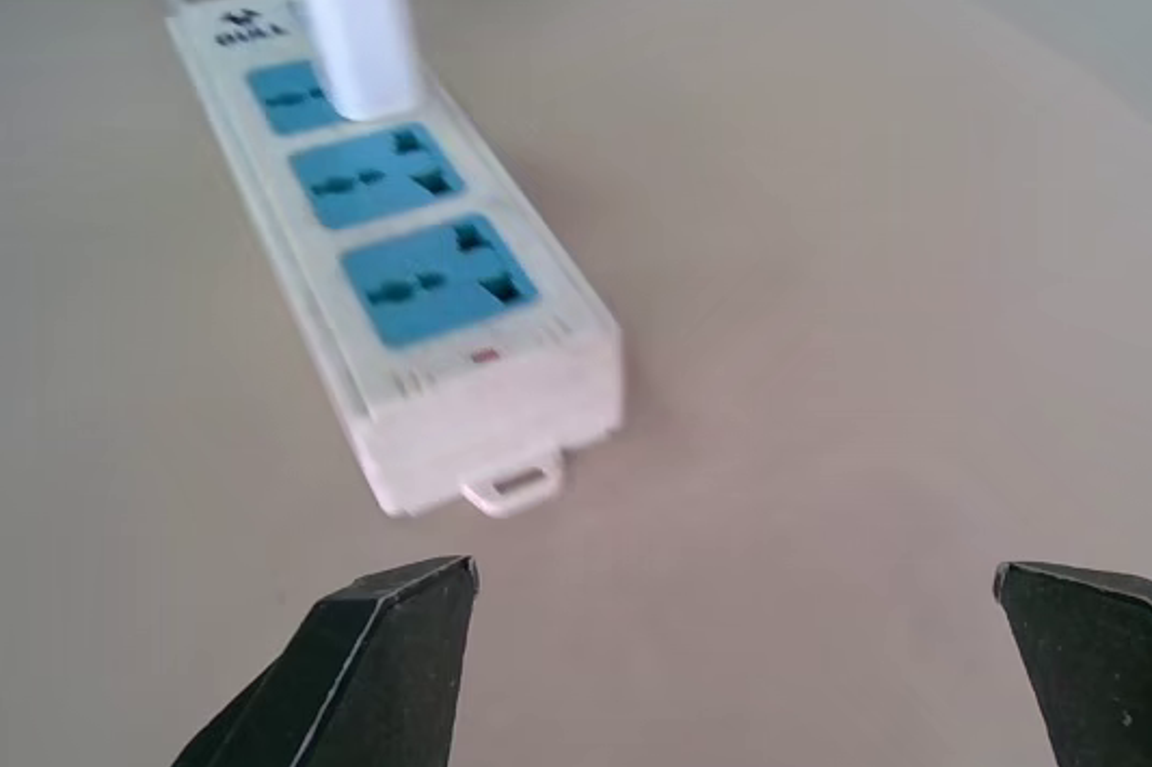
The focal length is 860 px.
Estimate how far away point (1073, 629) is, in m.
0.088
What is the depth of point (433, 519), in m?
0.197
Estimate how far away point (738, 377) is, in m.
0.226
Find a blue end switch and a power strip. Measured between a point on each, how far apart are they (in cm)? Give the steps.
Blue end switch: pixel (429, 284), depth ≈ 19.1 cm
Power strip: pixel (467, 351), depth ≈ 17.6 cm
Difference in the image plane ≈ 2.1 cm
Depth difference = 19.1 − 17.6 = 1.5 cm
Total distance = √(difference in the image plane² + depth difference²) = √(2.1² + 1.5²) = 2.6 cm
